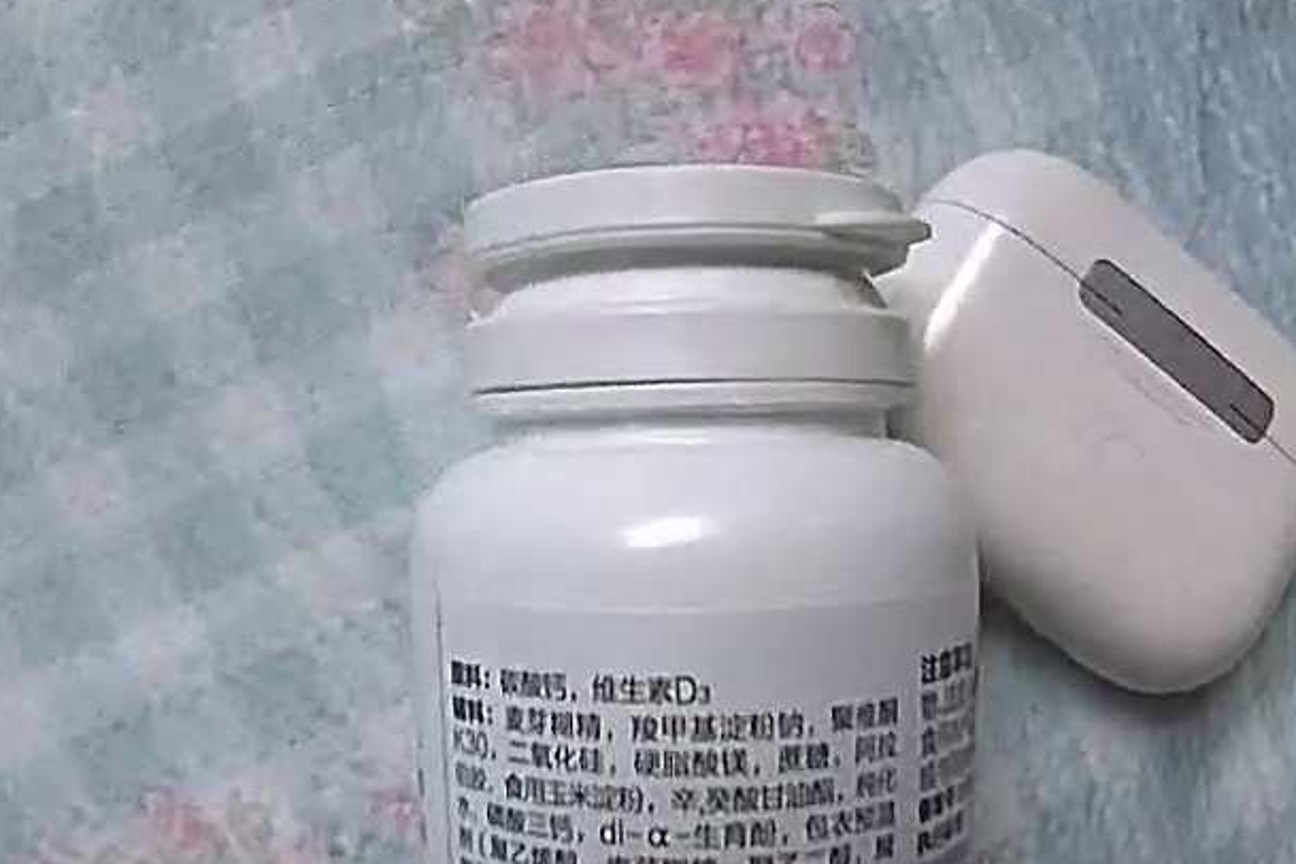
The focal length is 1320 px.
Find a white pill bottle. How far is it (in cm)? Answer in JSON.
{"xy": [705, 784], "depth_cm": 9.2}
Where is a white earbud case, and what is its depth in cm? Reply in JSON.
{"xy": [1133, 411], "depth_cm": 12.4}
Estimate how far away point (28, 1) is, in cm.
12.8
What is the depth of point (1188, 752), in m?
0.145
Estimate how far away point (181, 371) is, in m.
0.131
